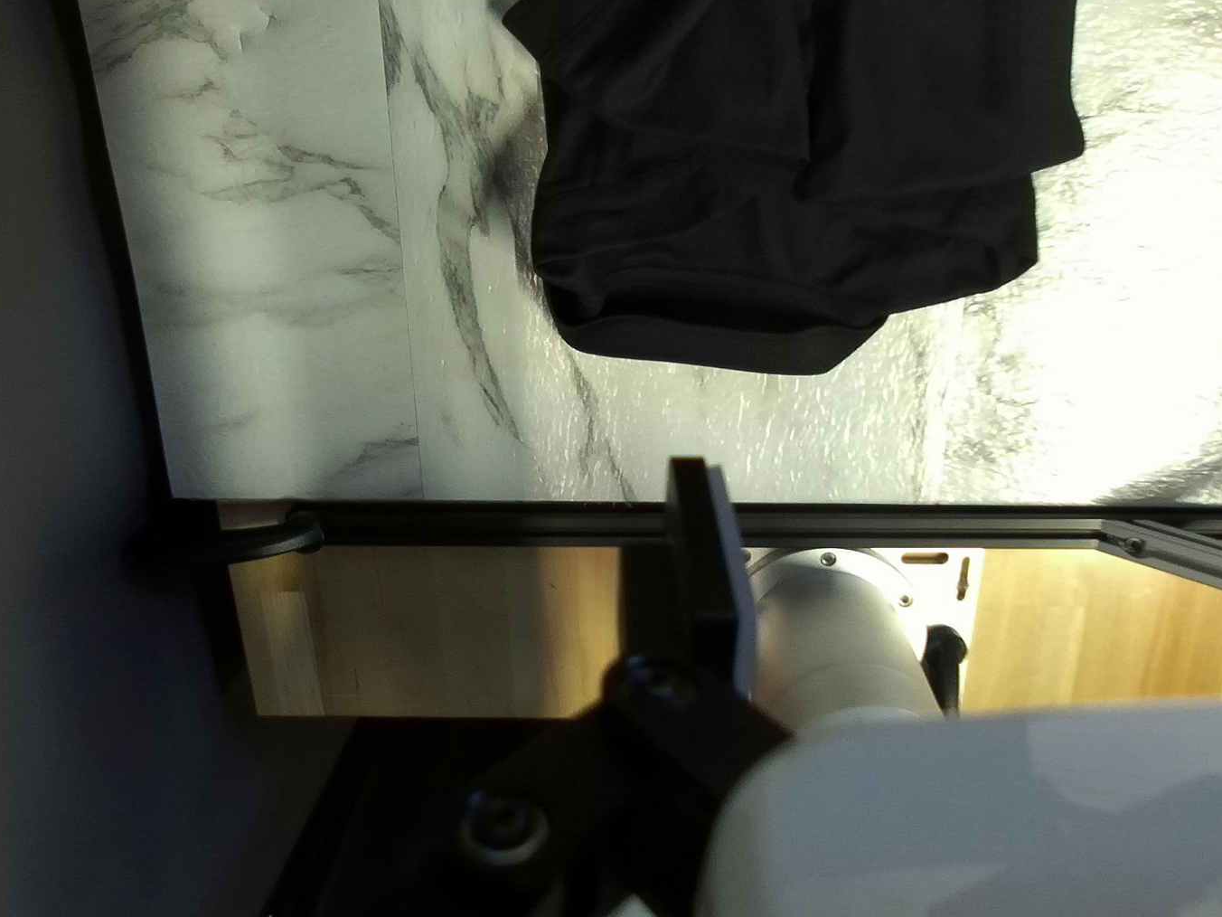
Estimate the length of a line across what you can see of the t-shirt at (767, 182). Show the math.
Real span ≈ 24.8 cm
Edge pixels: (539, 182), (1030, 182)
Apparent span = 1030 - 539 = 491 px
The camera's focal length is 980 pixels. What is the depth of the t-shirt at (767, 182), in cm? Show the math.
Distance = focal length × real span / apparent span = 980 × 24.8 / 491 = 49.5 cm
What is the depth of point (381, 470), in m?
0.595
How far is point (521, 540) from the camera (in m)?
0.595
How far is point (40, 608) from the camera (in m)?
0.514
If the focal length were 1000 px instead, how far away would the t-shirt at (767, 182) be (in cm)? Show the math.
Distance = focal length × real span / apparent span = 1000 × 24.8 / 491 = 50.5 cm
